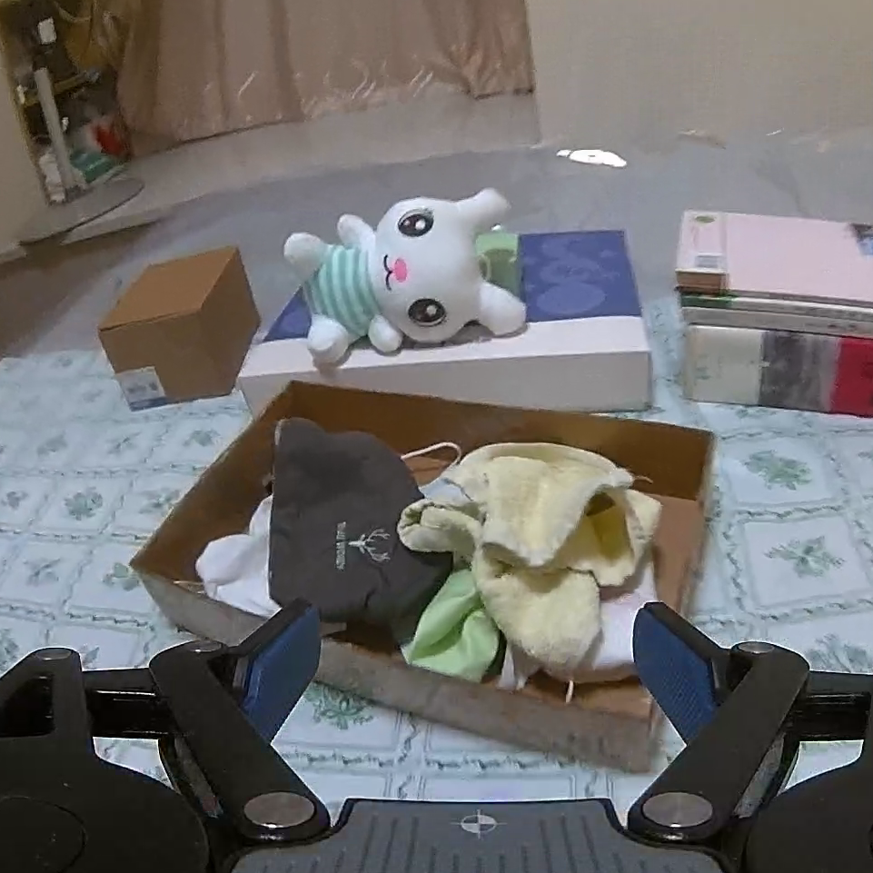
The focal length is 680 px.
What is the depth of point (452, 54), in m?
1.773
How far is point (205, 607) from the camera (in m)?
0.383
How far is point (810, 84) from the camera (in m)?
1.099
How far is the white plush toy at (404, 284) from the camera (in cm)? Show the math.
Physical span: about 11.5 cm
Opposite edges: (392, 206), (414, 341)
Span in the image = sqrt((414 - 392)^2 + (341 - 206)^2) = 137 px
Depth = focal length * physical span / span in the image = 680 * 11.5 / 137 = 57.1 cm
